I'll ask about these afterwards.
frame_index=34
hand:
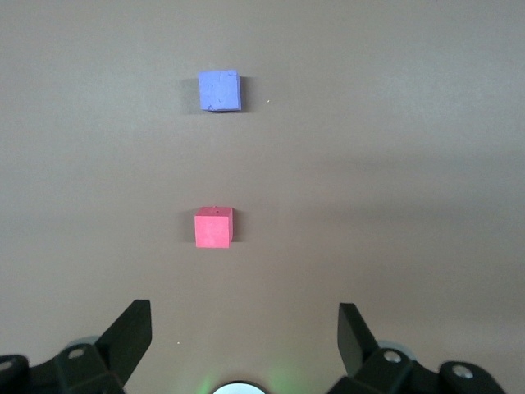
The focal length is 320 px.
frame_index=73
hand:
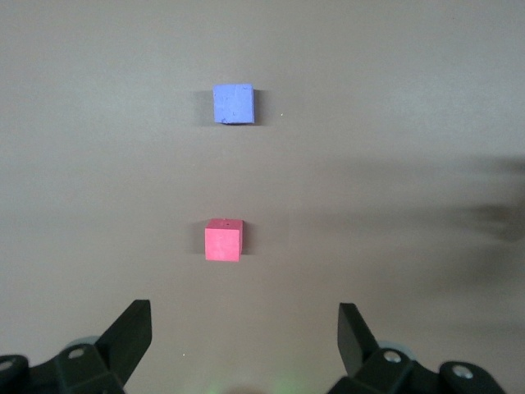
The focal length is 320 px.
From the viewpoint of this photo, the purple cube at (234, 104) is 501 mm away.
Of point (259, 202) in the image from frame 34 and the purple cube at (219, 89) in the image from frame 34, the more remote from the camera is point (259, 202) in the image from frame 34.
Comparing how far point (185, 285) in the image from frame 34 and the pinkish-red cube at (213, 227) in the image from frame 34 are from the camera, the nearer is the pinkish-red cube at (213, 227) in the image from frame 34.
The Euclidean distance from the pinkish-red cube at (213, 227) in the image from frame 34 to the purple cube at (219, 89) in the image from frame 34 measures 231 mm.
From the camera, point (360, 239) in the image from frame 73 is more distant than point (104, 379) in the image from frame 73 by 518 mm.
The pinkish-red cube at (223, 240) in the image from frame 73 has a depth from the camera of 552 mm.
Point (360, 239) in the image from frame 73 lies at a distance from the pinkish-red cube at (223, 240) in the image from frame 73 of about 259 mm.
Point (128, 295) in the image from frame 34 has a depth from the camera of 652 mm.
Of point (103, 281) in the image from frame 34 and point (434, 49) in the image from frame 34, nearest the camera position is point (434, 49) in the image from frame 34.
